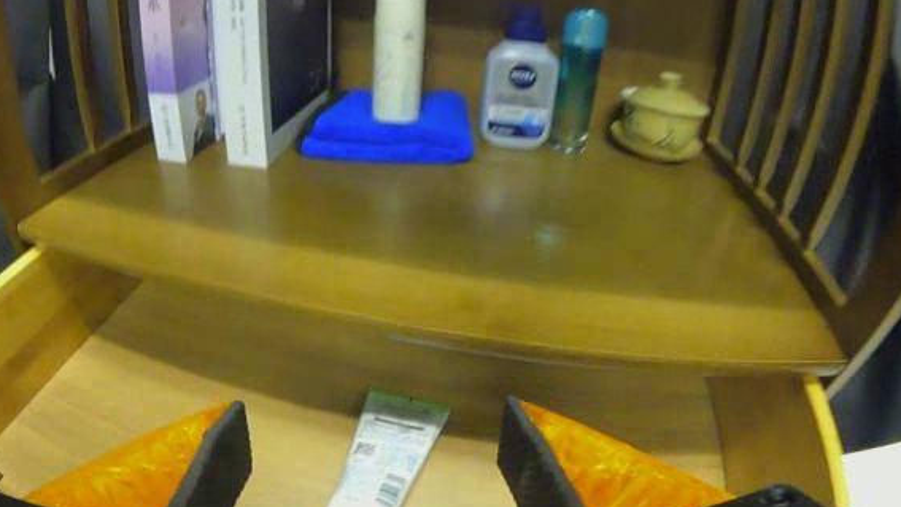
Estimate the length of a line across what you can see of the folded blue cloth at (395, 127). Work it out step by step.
True size ≈ 12.9 cm
Edges: (312, 127), (471, 127)
Apparent size = 471 − 312 = 159 px
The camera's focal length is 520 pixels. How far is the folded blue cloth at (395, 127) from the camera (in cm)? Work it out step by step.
Distance = focal length × true size ÷ apparent size = 520 × 12.9 ÷ 159 = 42.2 cm
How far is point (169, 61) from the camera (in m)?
0.352
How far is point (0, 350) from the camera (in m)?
0.265
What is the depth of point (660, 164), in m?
0.412
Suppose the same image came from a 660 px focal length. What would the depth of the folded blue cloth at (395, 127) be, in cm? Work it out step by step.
Distance = focal length × true size ÷ apparent size = 660 × 12.9 ÷ 159 = 53.5 cm
